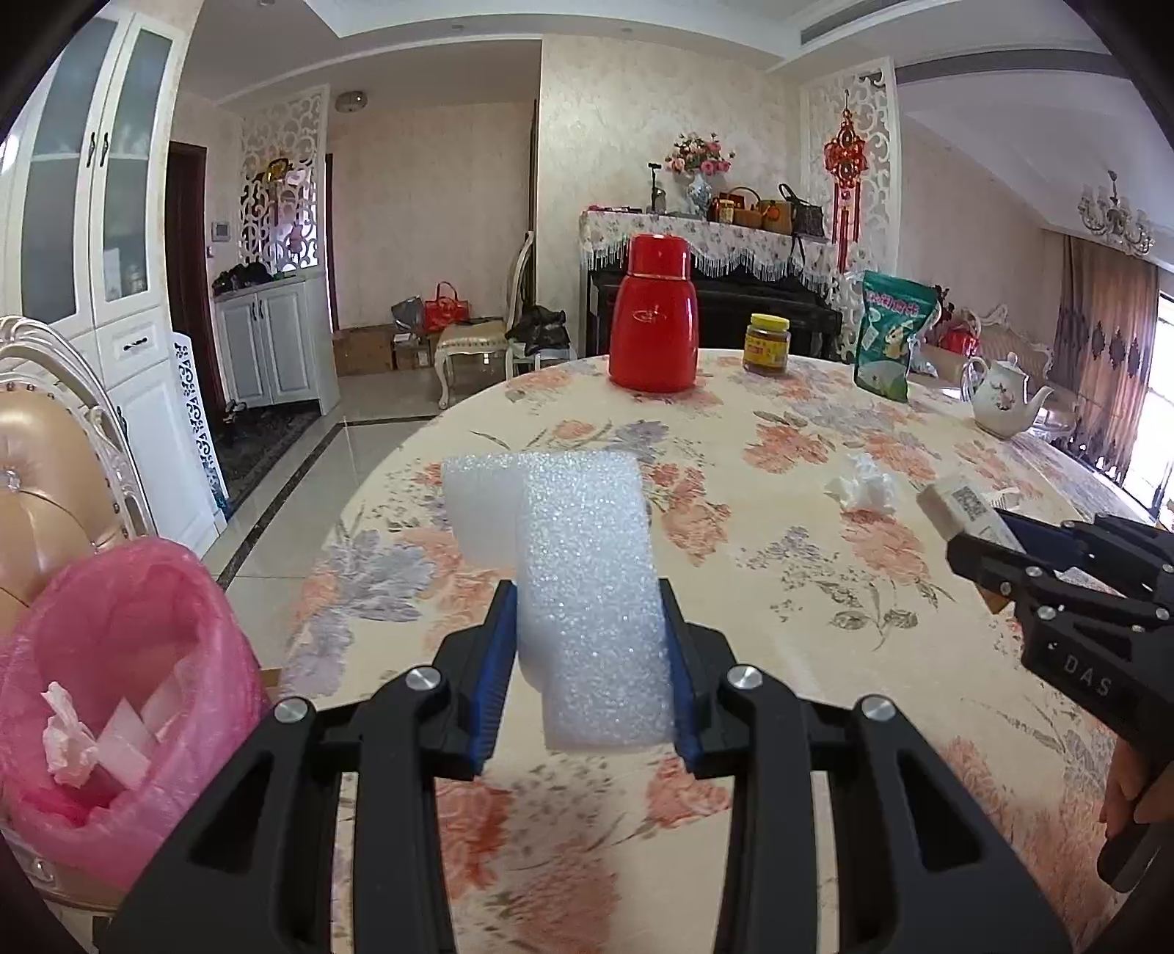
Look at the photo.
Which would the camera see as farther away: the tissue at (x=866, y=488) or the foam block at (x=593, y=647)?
The tissue
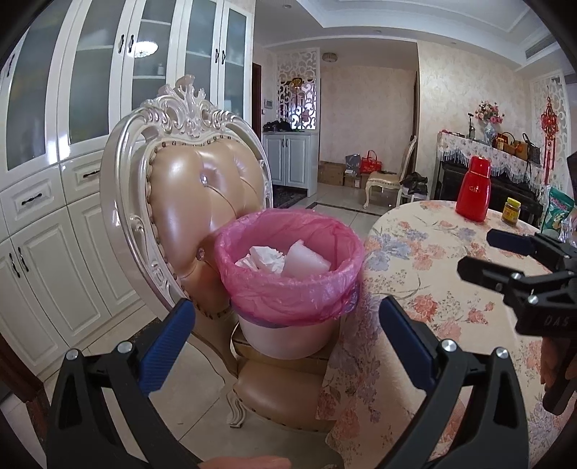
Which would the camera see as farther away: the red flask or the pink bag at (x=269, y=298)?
The red flask
